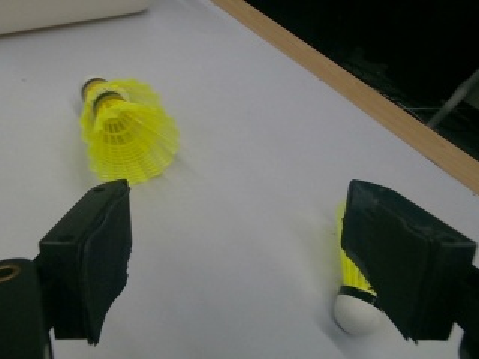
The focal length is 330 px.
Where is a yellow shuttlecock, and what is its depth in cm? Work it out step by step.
Position in the image: (129, 127)
Endpoints: (83, 131), (177, 131)
Apparent span = 177 − 83 = 94 px
Real span ≈ 6.8 cm
Depth = focal length × real span / apparent span = 330 × 6.8 / 94 = 23.9 cm
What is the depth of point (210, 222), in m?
0.234
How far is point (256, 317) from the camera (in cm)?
19.7
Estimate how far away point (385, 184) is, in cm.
29.7
